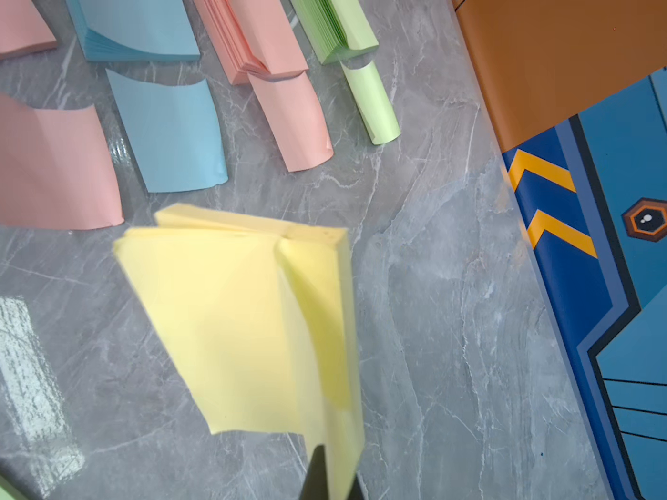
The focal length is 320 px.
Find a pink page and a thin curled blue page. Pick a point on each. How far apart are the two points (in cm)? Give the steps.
Pink page: at (41, 153), depth: about 19.7 cm
Thin curled blue page: at (171, 122), depth: about 23.5 cm
Gap in the image plane: about 7.1 cm
Depth gap = 23.5 - 19.7 = 3.8 cm
Straight-line distance = sqrt(gap in the image plane^2 + depth gap^2) = sqrt(7.1^2 + 3.8^2) = 8.1 cm
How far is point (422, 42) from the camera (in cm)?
38.5
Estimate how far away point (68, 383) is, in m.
0.19
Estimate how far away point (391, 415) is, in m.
0.29
